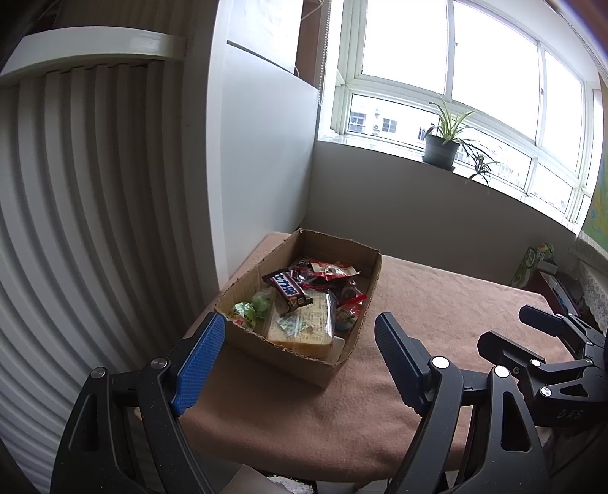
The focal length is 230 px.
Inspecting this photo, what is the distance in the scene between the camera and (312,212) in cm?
97.2

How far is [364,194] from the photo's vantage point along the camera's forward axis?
0.872 m

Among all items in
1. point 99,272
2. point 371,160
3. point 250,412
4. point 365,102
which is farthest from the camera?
point 365,102

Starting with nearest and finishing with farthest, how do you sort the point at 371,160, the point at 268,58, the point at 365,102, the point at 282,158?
the point at 268,58 → the point at 282,158 → the point at 371,160 → the point at 365,102

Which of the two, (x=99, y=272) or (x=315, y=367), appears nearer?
(x=315, y=367)

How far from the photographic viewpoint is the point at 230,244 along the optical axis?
1.296 ft

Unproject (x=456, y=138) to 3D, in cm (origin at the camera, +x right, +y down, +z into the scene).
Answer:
(59.4, -42.8, 66.0)

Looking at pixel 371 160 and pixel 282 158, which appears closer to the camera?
pixel 282 158

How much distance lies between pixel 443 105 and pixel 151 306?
71.30 inches

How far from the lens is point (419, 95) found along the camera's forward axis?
1134mm

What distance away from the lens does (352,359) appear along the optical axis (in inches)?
11.14

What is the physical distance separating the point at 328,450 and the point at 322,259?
34.3 centimetres

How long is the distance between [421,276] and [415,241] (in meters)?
0.507

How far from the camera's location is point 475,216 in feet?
2.502

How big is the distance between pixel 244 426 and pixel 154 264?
0.316 m

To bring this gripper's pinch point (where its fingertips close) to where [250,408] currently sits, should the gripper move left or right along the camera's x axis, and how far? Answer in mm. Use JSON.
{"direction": "left", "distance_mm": 53}

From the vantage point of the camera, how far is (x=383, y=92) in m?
1.197

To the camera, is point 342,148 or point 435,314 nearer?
point 435,314

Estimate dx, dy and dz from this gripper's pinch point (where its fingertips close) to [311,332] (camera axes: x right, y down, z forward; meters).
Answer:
(0.015, 0.062, 0.138)

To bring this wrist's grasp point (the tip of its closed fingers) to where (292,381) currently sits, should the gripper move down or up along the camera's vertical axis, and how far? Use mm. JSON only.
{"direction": "down", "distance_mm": 120}

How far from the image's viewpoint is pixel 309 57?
2.049 feet

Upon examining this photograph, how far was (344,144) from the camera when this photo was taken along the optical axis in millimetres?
801

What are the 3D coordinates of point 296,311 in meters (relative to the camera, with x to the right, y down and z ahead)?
(-0.004, 0.077, 0.297)

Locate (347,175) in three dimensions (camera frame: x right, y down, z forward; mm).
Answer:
(186, -296, 854)

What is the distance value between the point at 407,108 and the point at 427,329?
1.518m

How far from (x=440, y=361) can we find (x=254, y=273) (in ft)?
0.964

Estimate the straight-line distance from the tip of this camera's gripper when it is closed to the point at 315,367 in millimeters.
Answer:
121
